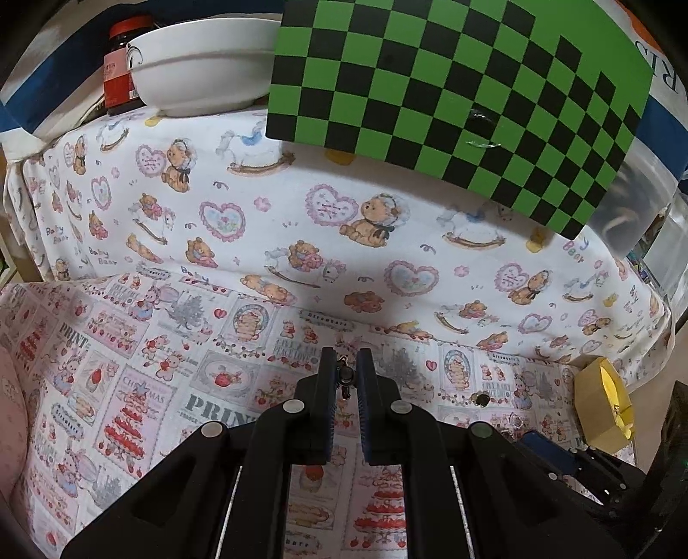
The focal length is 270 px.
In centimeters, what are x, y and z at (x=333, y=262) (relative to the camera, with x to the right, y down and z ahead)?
(-0.5, -1.6, 17.1)

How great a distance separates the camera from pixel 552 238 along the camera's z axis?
12.9cm

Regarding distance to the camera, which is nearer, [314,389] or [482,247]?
[314,389]

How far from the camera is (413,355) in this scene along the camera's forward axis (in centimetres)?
20.2

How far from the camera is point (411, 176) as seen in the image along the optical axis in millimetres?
123

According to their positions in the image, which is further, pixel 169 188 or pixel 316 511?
pixel 169 188

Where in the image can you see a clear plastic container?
[637, 215]

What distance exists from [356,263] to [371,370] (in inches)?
3.35

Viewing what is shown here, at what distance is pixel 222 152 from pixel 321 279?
0.11 meters

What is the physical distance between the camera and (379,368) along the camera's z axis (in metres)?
0.19

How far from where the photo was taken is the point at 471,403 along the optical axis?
0.18 meters

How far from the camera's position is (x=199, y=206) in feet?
0.49

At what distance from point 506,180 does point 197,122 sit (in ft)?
0.55

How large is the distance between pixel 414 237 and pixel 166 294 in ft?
0.66

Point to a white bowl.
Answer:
[202,65]

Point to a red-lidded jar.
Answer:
(120, 65)

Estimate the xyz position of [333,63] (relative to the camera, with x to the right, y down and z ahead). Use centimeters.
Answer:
(-0.3, -8.2, 7.2)

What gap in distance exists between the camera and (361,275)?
0.580 feet

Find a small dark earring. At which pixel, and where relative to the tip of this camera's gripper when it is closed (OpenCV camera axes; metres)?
(345, 376), offset (0.002, 0.007, -0.012)

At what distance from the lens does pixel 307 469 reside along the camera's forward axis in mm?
127

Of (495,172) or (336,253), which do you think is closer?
(495,172)
